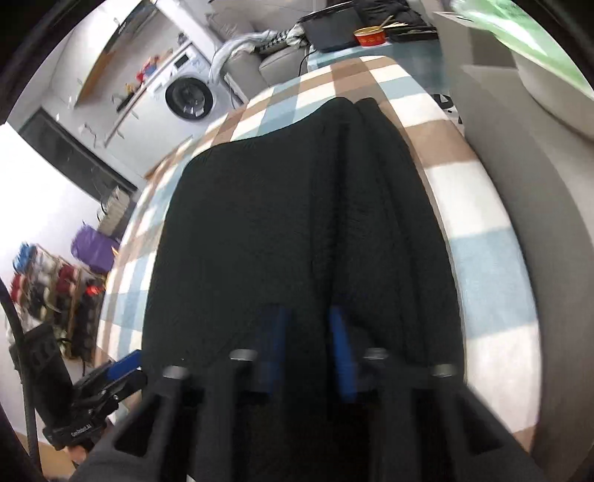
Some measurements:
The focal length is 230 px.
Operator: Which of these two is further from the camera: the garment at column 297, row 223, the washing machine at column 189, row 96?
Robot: That's the washing machine.
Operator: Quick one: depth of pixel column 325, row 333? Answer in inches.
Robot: 5.0 inches from the camera.
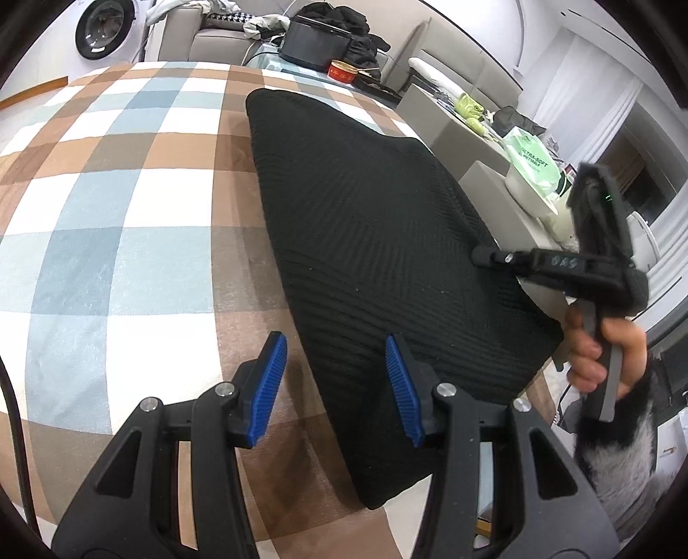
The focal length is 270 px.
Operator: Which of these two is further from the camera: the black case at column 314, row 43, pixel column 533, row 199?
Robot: That's the black case at column 314, row 43.
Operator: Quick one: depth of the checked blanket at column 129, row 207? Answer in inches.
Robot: 6.7 inches from the camera.
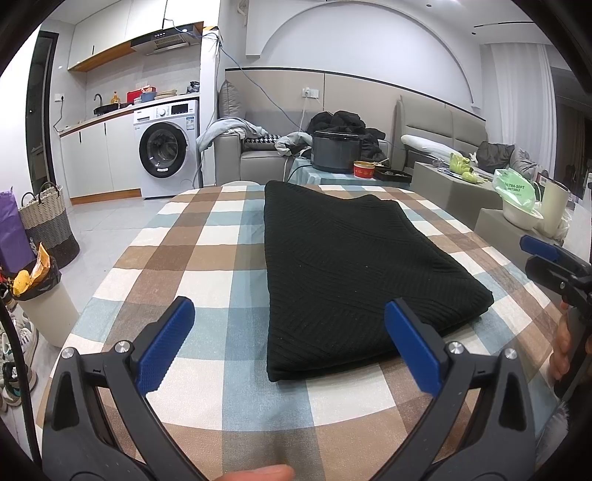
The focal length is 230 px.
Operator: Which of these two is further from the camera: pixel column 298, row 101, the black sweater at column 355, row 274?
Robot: That's pixel column 298, row 101.
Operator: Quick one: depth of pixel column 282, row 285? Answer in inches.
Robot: 10.1 inches from the camera.
